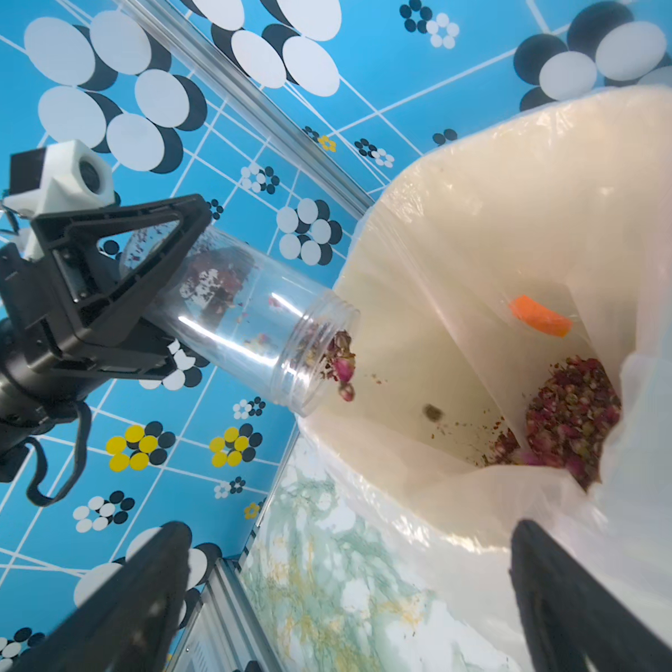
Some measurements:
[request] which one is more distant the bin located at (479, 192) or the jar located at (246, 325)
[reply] The bin is further away.
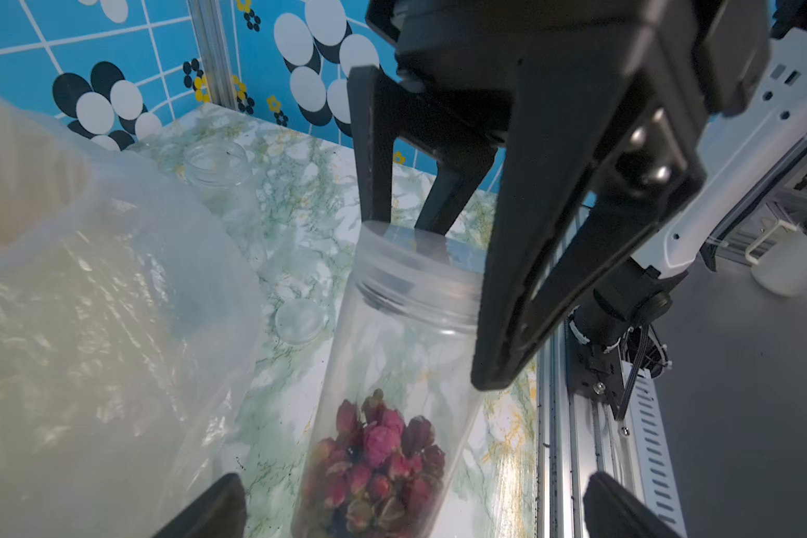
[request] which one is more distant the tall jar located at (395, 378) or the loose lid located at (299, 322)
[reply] The loose lid is further away.
